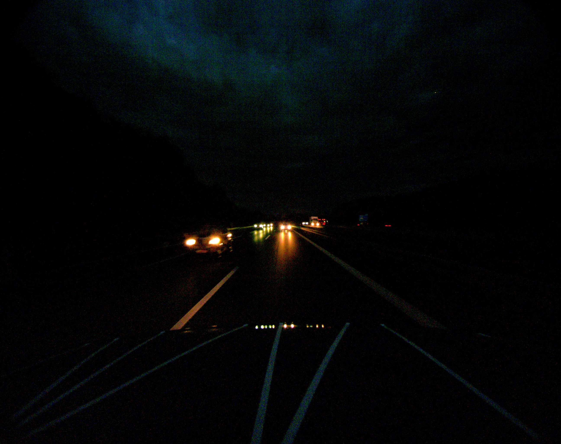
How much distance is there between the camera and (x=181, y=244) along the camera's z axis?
17.1 metres

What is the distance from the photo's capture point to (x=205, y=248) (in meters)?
8.52

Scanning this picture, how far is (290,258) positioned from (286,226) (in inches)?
1202

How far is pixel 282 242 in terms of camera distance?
15.9 m

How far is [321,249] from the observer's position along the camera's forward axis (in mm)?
11390

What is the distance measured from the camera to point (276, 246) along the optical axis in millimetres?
13679

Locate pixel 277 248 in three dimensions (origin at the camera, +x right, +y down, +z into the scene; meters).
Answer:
(-0.26, 1.53, 12.64)

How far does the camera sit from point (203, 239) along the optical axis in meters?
8.88

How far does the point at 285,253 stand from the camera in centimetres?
1047

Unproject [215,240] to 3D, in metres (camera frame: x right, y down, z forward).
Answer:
(-2.98, 0.73, 8.81)

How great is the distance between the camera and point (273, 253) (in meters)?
10.4

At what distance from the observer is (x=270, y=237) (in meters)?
21.2

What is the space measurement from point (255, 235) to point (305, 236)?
22.6 ft

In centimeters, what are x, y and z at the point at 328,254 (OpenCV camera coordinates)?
(233, 150, 979)
